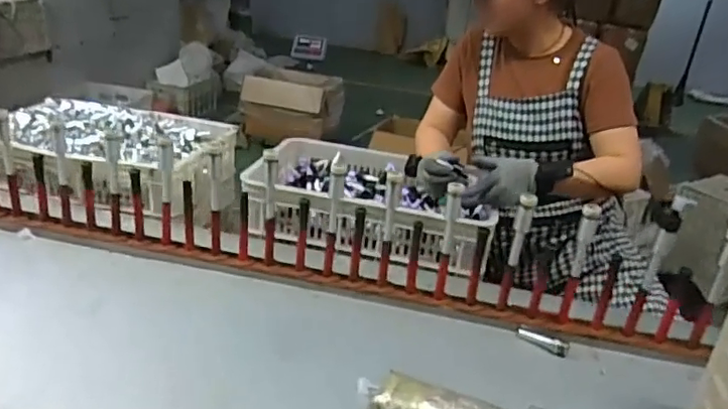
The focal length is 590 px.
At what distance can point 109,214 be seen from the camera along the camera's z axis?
108.6 centimetres

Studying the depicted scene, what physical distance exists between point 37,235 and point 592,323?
100.8 cm

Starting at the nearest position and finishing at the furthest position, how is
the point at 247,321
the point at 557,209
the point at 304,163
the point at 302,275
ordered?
the point at 247,321 → the point at 302,275 → the point at 557,209 → the point at 304,163

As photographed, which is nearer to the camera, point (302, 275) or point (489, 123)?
point (302, 275)

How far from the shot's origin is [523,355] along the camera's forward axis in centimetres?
95.3

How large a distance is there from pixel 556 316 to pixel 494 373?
6.07 inches

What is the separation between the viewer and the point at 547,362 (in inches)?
37.33

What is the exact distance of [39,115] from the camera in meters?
1.32

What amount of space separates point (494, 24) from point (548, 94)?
190mm

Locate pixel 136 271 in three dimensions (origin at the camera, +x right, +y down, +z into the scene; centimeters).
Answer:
(-39.7, 11.7, 102.5)

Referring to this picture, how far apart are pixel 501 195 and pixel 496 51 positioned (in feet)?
1.25

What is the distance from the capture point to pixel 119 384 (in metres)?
0.82

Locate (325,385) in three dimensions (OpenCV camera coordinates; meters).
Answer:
(-0.053, 0.246, 0.798)

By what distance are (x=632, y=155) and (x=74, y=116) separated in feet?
3.96

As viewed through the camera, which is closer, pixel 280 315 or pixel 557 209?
pixel 280 315

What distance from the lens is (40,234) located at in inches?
42.85

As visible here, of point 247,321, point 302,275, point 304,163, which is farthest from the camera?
point 304,163

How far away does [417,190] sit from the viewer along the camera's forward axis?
137.1 centimetres

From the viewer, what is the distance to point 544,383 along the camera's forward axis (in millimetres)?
936

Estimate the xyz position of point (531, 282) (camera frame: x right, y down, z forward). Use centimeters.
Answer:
(27.7, 12.9, 97.0)

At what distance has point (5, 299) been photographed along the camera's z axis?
94.1cm

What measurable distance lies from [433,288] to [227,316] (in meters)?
0.36

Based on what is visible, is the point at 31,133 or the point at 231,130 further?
the point at 231,130
